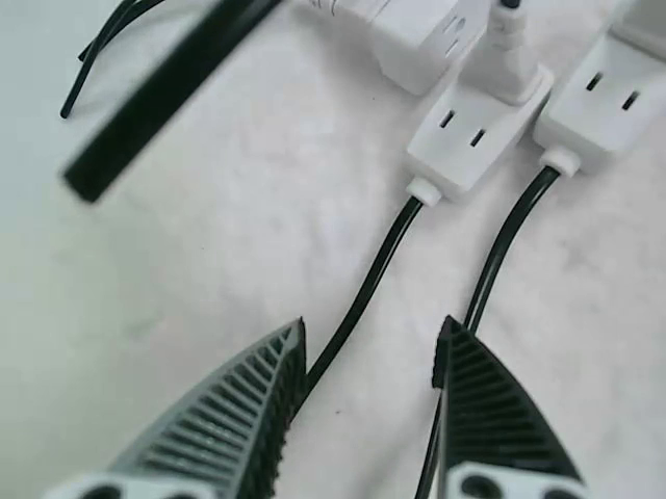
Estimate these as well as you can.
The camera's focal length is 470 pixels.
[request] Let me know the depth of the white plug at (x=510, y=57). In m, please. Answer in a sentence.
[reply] The photo places the white plug at (x=510, y=57) at a depth of 0.122 m.
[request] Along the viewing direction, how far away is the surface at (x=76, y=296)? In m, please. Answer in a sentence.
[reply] The surface at (x=76, y=296) has a depth from the camera of 0.181 m.
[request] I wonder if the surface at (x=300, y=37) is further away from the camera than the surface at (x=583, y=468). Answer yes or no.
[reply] Yes
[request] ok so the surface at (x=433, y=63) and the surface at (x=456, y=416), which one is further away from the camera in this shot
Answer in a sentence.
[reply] Of the surface at (x=433, y=63) and the surface at (x=456, y=416), the camera is farther from the surface at (x=433, y=63).
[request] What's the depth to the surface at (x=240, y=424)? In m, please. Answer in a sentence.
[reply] The range from the camera to the surface at (x=240, y=424) is 0.091 m.
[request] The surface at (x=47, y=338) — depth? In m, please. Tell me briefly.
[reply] The depth of the surface at (x=47, y=338) is 0.182 m.
